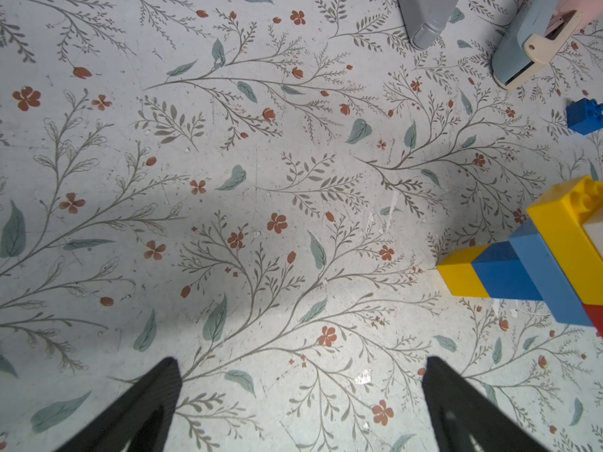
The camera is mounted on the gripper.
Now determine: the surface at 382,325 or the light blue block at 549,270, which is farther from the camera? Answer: The surface at 382,325.
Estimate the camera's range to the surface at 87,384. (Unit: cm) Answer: Estimated at 16.1 centimeters.
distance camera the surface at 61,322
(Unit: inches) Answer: Approximately 6.4 inches.
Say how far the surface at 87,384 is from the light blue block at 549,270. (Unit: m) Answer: About 0.301 meters.
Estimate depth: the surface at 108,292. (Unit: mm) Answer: Estimated at 173 millimeters.
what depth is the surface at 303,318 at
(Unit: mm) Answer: Maybe 205 millimeters.
